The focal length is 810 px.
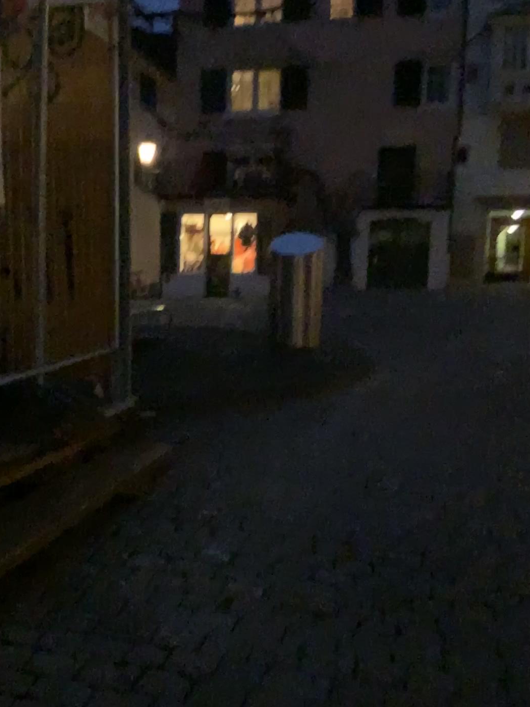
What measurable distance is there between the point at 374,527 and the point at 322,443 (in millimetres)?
1257

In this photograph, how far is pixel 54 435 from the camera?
3381mm

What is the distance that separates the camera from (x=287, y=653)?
253 centimetres

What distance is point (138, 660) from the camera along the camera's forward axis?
94.8 inches

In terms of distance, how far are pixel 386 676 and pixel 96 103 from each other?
2984mm

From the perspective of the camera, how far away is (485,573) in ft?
10.6

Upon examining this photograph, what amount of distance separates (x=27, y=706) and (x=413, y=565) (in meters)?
1.67

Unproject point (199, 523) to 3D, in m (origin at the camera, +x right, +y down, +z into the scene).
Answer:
(-0.29, 0.75, 3.56)

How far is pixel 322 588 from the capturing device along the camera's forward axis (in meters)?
3.00

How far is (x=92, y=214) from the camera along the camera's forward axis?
4.10 meters

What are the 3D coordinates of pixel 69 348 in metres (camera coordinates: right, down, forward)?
(-0.92, -0.03, 3.81)

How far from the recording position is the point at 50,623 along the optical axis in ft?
8.48

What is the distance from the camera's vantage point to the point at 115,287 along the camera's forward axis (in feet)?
14.6

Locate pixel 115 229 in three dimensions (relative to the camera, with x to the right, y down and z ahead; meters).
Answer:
(-0.80, -0.66, 4.35)

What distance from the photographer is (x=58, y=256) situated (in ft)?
11.9
